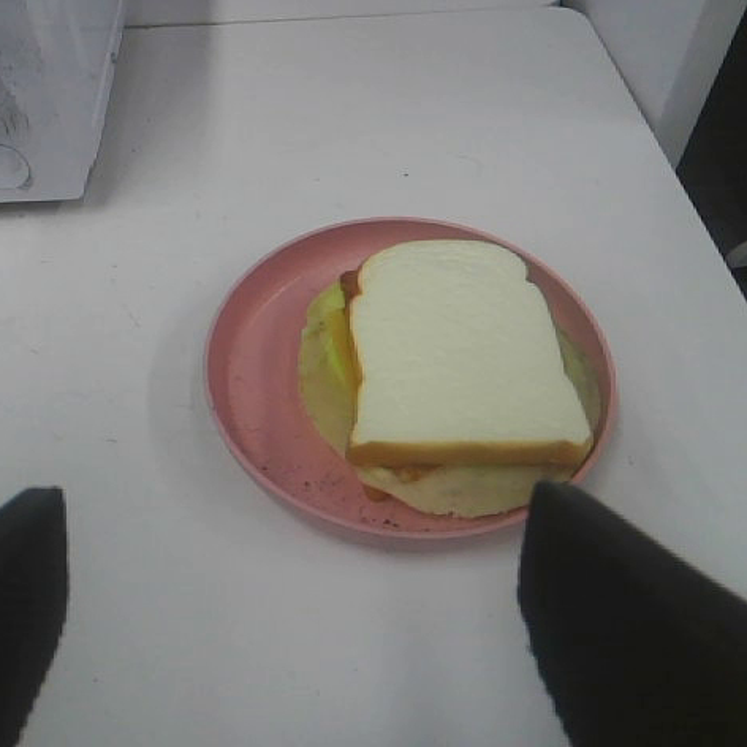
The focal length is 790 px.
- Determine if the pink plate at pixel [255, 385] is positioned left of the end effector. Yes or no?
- Yes
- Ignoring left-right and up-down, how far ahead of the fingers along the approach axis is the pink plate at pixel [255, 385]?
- 287 millimeters
